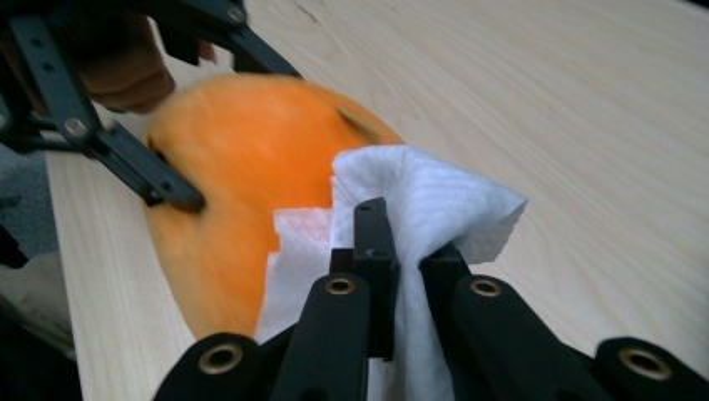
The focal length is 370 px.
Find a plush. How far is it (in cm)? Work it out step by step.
Position in the image: (249, 132)
Edges: (165, 273), (311, 83)
Apparent size = √((311 − 165)² + (273 − 83)²) = 240 px
Actual size ≈ 8.8 cm
Distance from the camera = focal length × actual size ÷ apparent size = 370 × 8.8 ÷ 240 = 13.6 cm
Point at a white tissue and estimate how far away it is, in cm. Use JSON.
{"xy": [448, 206], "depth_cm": 9.2}
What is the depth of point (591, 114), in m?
0.28
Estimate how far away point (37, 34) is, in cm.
12.8
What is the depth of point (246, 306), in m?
0.10
